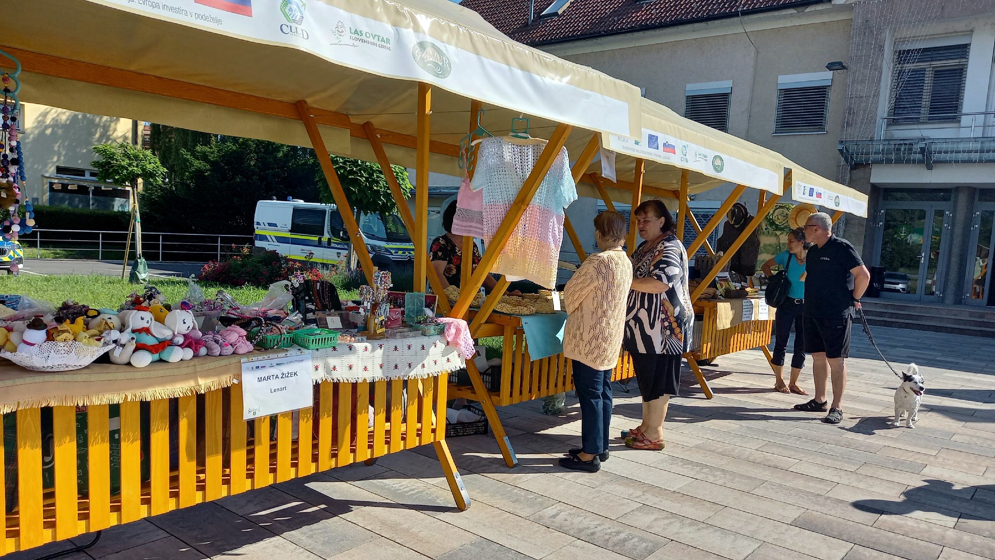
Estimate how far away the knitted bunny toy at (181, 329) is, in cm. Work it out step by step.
Opposite edges: (173, 309), (191, 358)
Actual size ≈ 20.8 cm
Apparent size = √((191 - 173)² + (358 - 309)²) = 52 px
Focal length ≈ 640 px
Depth = focal length × actual size / apparent size = 640 × 20.8 / 52 = 256.0 cm
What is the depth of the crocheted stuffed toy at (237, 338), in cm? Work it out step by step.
Opposite edges: (227, 326), (248, 352)
Actual size ≈ 14.3 cm
Apparent size = √((248 - 227)² + (352 - 326)²) = 33 px
Depth = focal length × actual size / apparent size = 640 × 14.3 / 33 = 277.3 cm
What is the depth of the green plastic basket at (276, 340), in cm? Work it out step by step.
Opposite edges: (254, 342), (293, 339)
Actual size ≈ 17.8 cm
Apparent size = √((293 - 254)² + (342 - 339)²) = 39 px
Depth = focal length × actual size / apparent size = 640 × 17.8 / 39 = 292.1 cm
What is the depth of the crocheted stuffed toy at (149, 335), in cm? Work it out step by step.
Opposite edges: (140, 305), (149, 364)
Actual size ≈ 23.2 cm
Apparent size = √((149 - 140)² + (364 - 305)²) = 60 px
Depth = focal length × actual size / apparent size = 640 × 23.2 / 60 = 247.5 cm
